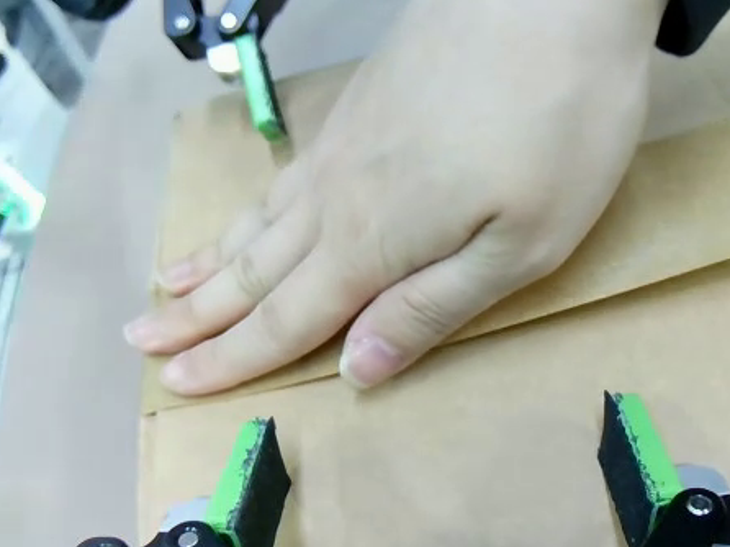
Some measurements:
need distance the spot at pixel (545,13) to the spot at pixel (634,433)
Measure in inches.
The direct distance between the spot at pixel (545,13) and the spot at pixel (634,433) works out to 4.3 inches.
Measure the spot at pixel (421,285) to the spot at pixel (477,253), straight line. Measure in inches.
Measured in 3D, the distance from the spot at pixel (421,285) to the spot at pixel (477,253) is 0.7 inches.
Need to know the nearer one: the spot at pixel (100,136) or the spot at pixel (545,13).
In the comparison between the spot at pixel (100,136) and the spot at pixel (545,13), the closer to the camera is the spot at pixel (545,13).
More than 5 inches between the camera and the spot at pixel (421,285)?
Yes.
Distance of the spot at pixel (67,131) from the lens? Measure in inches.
The spot at pixel (67,131) is at a depth of 18.2 inches.
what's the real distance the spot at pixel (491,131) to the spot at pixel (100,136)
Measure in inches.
Going straight from the spot at pixel (491,131) to the spot at pixel (100,136) covers 15.4 inches.
